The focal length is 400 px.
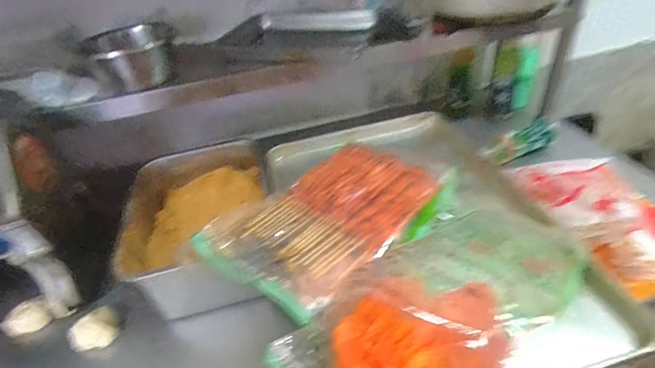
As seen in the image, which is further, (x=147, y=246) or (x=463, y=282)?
(x=147, y=246)

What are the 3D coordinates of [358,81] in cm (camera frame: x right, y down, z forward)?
(9.9, -32.9, 126.9)

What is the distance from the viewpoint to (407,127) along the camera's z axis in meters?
0.93

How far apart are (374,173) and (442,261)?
10.07 inches

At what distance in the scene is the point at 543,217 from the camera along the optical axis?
615 millimetres

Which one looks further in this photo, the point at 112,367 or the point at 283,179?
the point at 283,179

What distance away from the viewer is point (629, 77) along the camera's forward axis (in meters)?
1.51

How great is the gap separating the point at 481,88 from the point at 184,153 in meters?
0.95

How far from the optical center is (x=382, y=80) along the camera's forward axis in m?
1.29

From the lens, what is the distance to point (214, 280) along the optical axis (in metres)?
0.64

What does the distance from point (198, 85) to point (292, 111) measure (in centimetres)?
33.5

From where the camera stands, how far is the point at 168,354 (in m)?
0.68

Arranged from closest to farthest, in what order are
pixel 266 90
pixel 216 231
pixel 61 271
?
1. pixel 216 231
2. pixel 61 271
3. pixel 266 90

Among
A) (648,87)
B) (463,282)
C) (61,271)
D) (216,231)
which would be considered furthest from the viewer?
(648,87)

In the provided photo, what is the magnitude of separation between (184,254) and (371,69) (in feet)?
2.90

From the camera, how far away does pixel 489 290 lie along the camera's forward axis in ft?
1.44

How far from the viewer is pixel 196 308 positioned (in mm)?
685

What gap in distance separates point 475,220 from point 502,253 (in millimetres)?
57

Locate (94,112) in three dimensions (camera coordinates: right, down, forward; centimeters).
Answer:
(-47.4, -14.5, 80.9)

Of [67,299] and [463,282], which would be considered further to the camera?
[67,299]

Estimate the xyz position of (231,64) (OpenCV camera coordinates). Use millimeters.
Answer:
(-247, -307, 1019)

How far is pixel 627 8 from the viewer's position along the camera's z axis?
1659mm

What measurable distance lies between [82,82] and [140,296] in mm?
442
